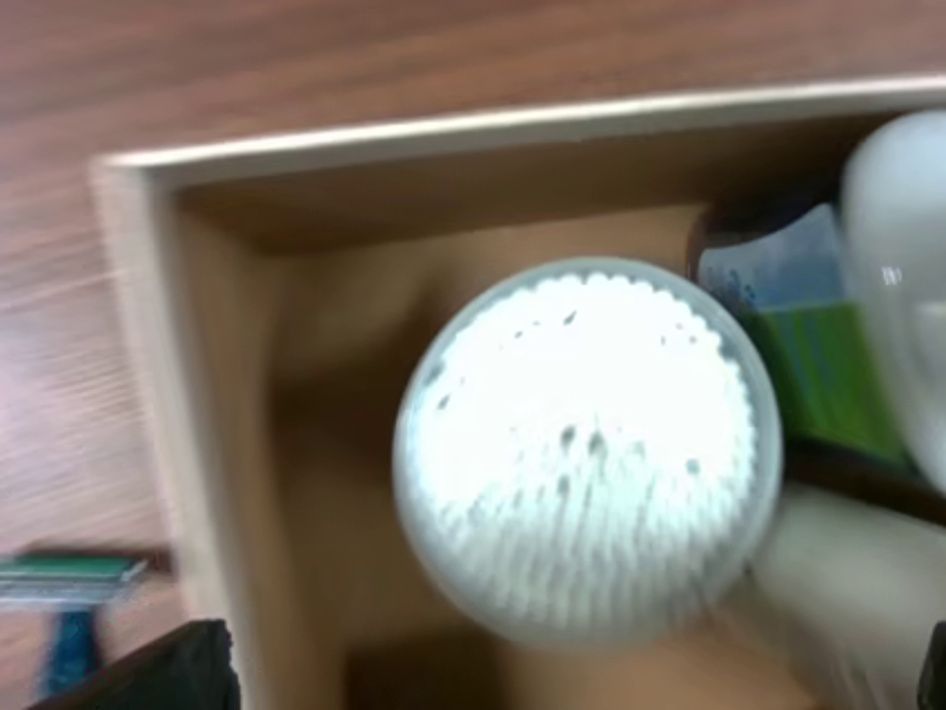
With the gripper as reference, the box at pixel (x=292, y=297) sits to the left.
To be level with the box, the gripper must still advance 131 millimetres.
